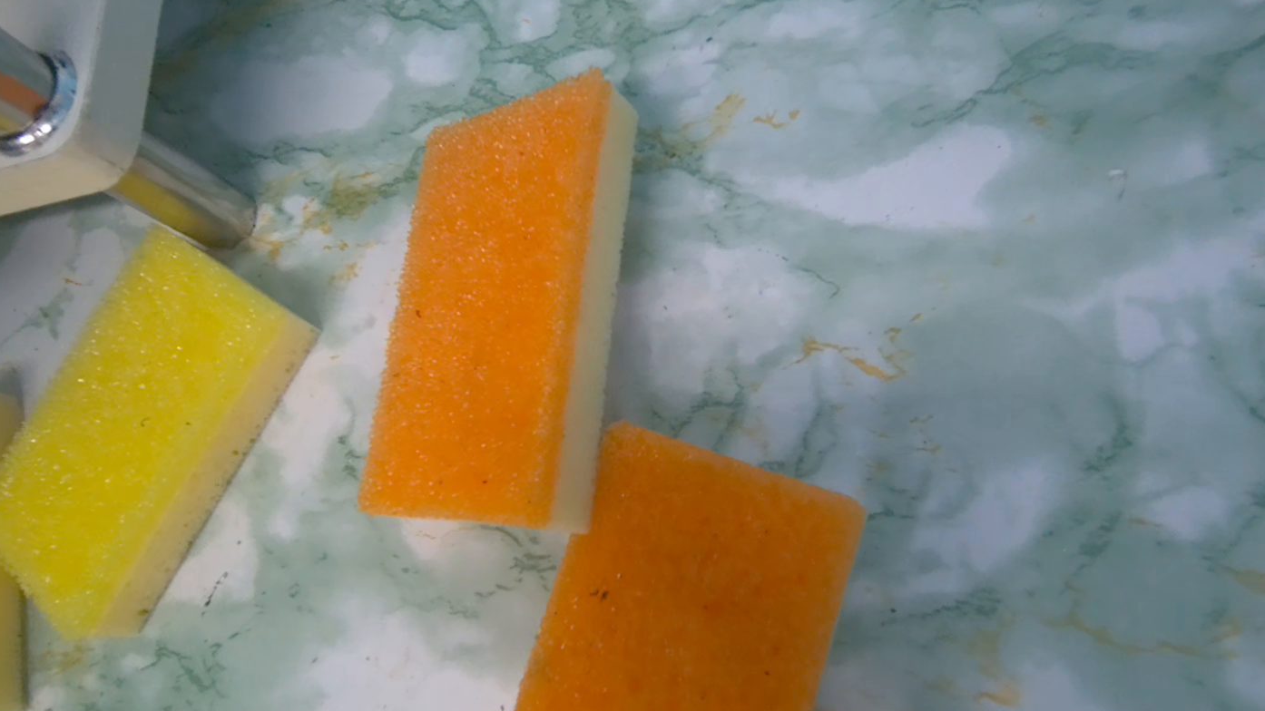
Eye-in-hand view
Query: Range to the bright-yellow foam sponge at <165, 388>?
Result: 19.9 cm
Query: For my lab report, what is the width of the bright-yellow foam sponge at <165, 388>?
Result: 7.2 cm
